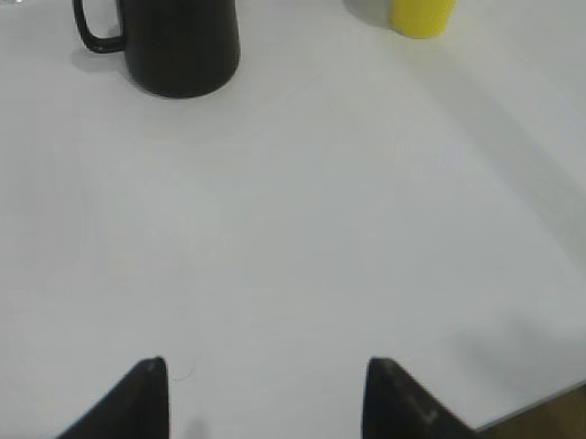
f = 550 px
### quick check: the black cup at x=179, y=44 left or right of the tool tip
left

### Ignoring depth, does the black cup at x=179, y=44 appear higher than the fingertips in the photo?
yes

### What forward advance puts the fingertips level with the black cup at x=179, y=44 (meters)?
0.307 meters

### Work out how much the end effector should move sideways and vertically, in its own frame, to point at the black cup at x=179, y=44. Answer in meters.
left by 0.054 meters and up by 0.068 meters

